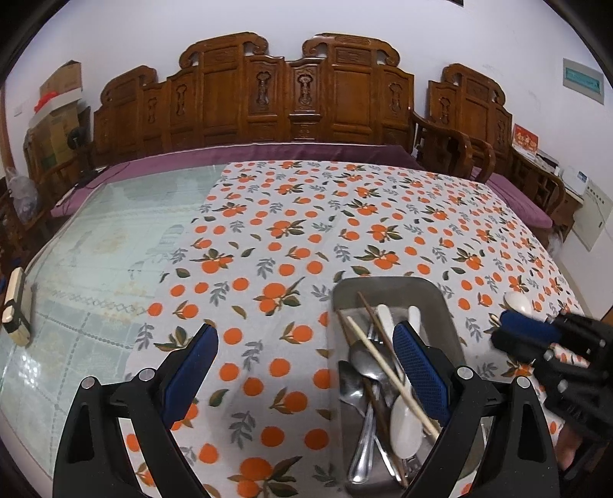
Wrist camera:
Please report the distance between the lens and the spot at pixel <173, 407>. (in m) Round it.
0.06

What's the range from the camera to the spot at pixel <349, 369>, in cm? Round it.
20

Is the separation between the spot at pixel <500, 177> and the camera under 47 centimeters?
Nope.

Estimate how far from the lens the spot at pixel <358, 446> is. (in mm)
157

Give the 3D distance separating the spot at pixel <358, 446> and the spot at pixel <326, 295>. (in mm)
178

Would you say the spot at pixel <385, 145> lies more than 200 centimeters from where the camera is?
Nope.

